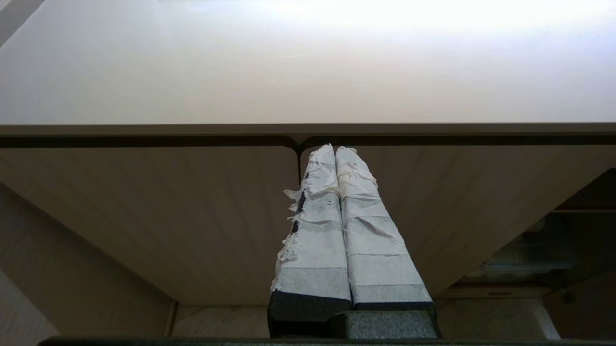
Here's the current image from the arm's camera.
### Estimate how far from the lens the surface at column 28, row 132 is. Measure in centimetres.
The depth is 34.3 centimetres.

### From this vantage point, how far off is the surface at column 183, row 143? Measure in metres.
It's roughly 0.356 metres from the lens.

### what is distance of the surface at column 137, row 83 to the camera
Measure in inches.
That's 14.6 inches.

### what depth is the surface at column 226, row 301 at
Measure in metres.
About 1.005 metres from the camera.

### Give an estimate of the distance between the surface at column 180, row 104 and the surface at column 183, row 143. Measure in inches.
Somewhere around 1.8 inches.

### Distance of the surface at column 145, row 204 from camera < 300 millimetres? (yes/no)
no

